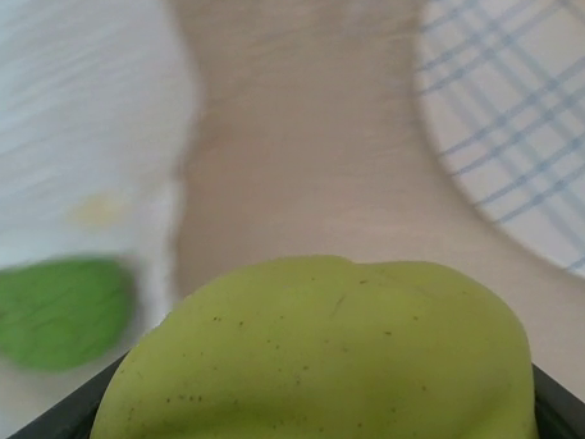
[INFO] depth diff the plate at pixel [580, 152] - the yellow-green fruit at pixel [318, 396]: 0.16 m
[INFO] depth diff the spot at pixel [385, 105] - the spot at pixel [547, 315]: 0.05 m
[INFO] distance between the plate at pixel [580, 152] and the yellow-green fruit at pixel [318, 396]: 0.22 m
[INFO] depth reading for the spot at pixel [110, 324]: 0.29 m
